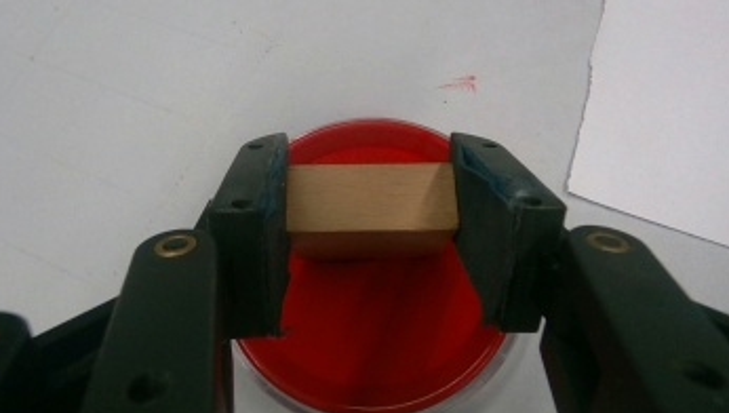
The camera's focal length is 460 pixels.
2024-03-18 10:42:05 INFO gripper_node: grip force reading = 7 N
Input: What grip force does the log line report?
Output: 7 N
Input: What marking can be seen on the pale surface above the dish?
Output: There is a small, faint red smear on it.
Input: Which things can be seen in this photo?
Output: A block held between two gripper jaws, a round dish, and a sheet of paper on a pale surface.
Input: i need the depth for the small wooden block @ (371, 201)
[meters]
Output: 0.091
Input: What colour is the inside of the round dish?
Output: Bright red
